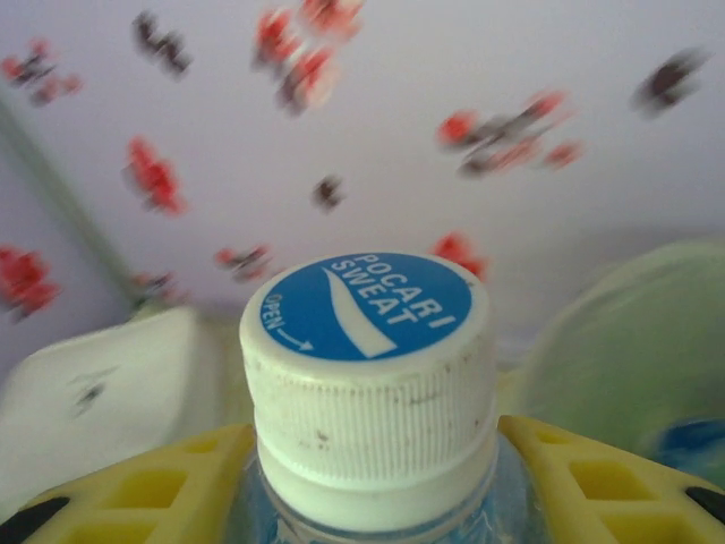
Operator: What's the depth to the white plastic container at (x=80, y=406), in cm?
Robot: 51.6 cm
